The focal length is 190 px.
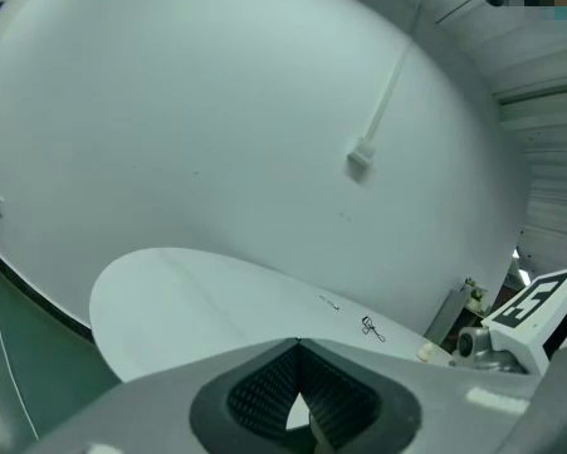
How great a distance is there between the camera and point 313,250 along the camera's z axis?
72.8cm

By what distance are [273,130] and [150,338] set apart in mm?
677

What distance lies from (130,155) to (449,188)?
57.25 inches

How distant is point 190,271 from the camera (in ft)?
1.371

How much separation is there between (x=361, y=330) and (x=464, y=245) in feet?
3.245

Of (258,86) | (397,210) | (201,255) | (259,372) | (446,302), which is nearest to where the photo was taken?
(259,372)

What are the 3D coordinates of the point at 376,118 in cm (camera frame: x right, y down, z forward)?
(37.8, -45.9, 68.7)

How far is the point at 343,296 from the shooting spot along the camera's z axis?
0.778 meters

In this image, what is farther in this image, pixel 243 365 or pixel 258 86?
pixel 258 86

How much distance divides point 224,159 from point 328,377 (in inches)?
26.81

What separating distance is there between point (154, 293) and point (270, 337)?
22.0 cm

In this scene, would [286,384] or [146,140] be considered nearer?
[286,384]

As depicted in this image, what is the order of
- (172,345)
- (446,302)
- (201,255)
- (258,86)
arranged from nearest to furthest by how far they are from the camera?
(172,345) < (201,255) < (258,86) < (446,302)

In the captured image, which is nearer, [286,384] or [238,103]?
[286,384]

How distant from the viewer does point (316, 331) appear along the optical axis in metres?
0.393

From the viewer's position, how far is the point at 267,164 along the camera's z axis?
0.659 meters

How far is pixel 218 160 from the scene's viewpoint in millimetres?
632

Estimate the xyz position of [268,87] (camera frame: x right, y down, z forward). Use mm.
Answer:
(-61, -513, 619)

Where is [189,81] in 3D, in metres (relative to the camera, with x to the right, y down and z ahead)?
(-0.347, -0.535, 0.573)

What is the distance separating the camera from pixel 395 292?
32.62 inches

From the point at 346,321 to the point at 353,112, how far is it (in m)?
0.775

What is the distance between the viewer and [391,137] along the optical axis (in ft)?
2.345

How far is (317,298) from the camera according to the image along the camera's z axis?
614 mm
